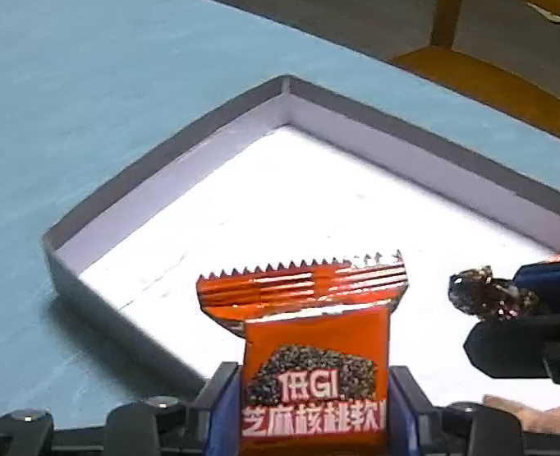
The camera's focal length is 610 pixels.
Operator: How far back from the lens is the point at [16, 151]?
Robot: 37.0 centimeters
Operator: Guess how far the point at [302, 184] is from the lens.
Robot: 34.9 centimeters
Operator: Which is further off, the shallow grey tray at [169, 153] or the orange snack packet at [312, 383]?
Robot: the shallow grey tray
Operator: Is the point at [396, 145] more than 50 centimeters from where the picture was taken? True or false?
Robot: false
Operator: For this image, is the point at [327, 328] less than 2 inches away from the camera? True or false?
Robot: false
